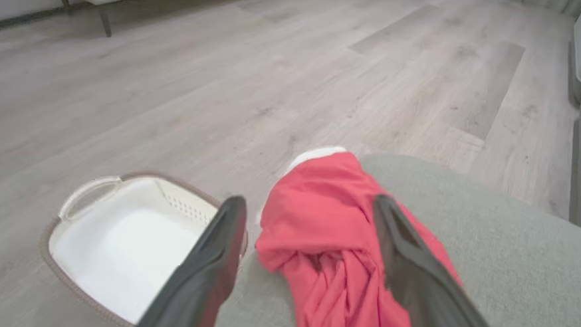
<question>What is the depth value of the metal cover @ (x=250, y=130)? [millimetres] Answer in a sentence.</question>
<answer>I can't see the metal cover here.</answer>
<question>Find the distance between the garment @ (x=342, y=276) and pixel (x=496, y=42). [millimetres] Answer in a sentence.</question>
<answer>They're about 2186 millimetres apart.</answer>
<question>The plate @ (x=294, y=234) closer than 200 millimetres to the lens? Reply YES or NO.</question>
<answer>This image doesn't seem to have a plate in it.</answer>
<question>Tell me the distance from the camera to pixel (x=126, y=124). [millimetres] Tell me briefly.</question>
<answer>999 millimetres or so.</answer>
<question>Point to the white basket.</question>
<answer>(x=127, y=244)</answer>
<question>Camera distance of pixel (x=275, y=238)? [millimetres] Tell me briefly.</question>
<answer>Estimated at 263 millimetres.</answer>
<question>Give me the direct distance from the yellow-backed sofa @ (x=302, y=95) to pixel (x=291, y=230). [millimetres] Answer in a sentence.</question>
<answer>I can't spot any yellow-backed sofa.</answer>
